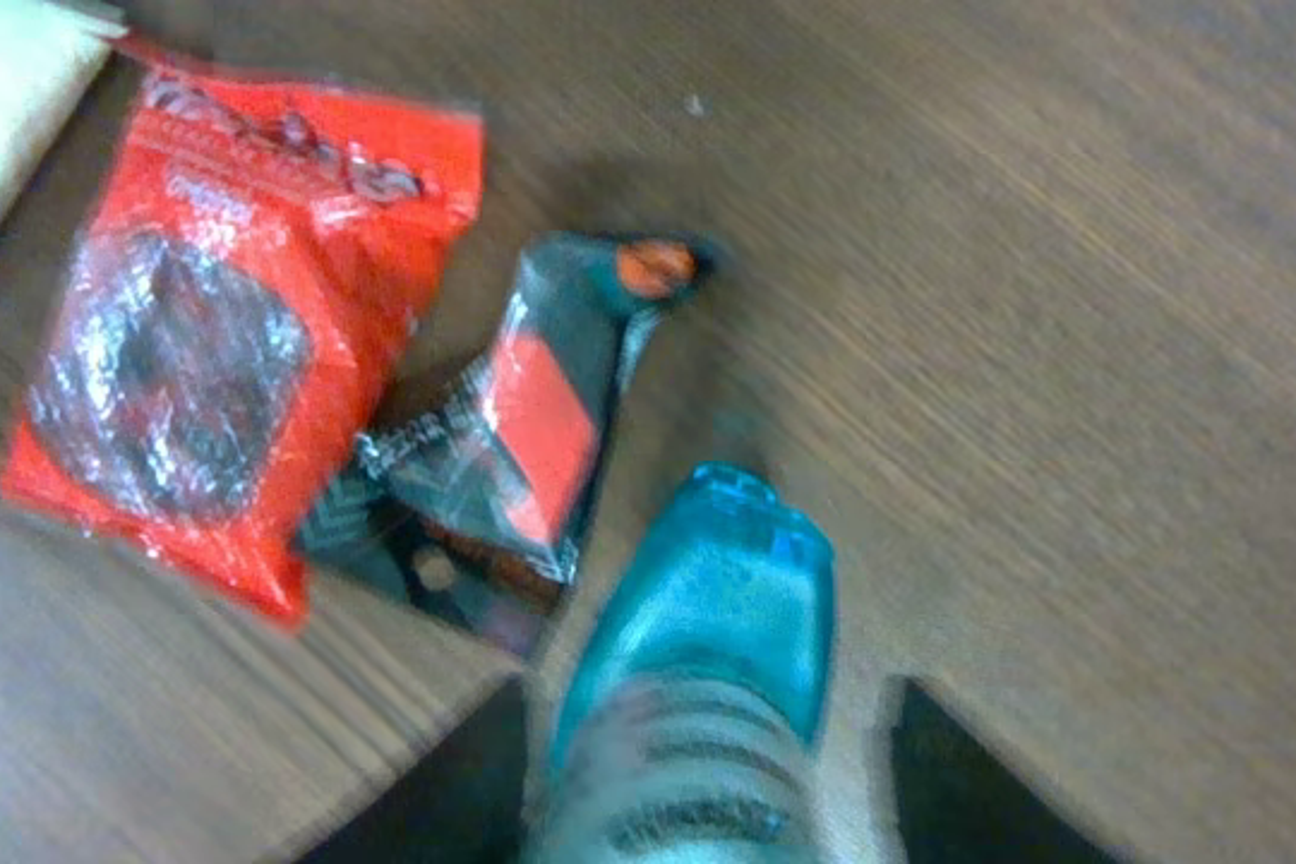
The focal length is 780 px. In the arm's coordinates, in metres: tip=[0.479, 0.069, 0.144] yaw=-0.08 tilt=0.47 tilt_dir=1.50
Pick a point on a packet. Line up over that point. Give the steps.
Packet: pixel (289, 205)
Spot straight below the gripper: (710, 559)
Offset right in the picture: about -0.115 m
Offset up in the picture: about 0.100 m
Picture right, in the arm's axes = (cos(yaw), sin(yaw)) = (cos(-0.08), sin(-0.08)) = (0.997, -0.080)
Picture up, in the arm's axes = (-sin(yaw), cos(yaw)) = (0.080, 0.997)
Move = offset right * picture right + offset up * picture up = -0.115 * (0.997, -0.080) + 0.100 * (0.080, 0.997) = (-0.107, 0.109) m
Goal = tip + move = (0.479, 0.069) + (-0.107, 0.109) = (0.372, 0.178) m
Length of the move = sqrt((-0.107)^2 + 0.109^2) = 0.153 m
Lined up to begin with (within 0.02 m)? 0.153 >= 0.02, so no
